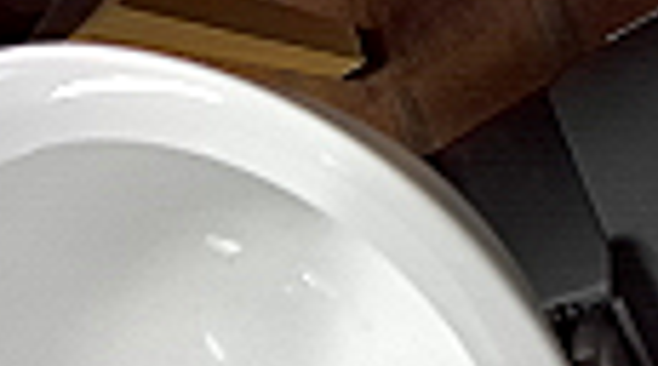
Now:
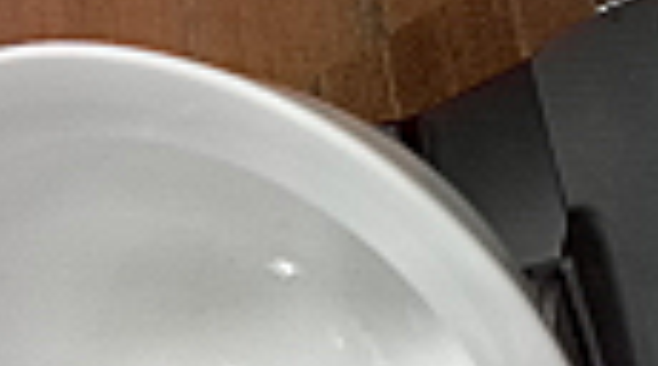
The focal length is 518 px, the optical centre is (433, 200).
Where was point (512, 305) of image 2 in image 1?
on the gripper
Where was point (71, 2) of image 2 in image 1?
hidden
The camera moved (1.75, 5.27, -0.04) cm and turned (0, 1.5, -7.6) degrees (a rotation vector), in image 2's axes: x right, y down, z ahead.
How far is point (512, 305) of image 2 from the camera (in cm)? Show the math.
In image 1: it moves with the camera, so can't triangulate
Estimated depth ≈ 10.1 cm
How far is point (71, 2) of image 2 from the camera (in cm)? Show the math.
In image 1: hidden, so can't triangulate
Estimated depth ≈ 118.1 cm
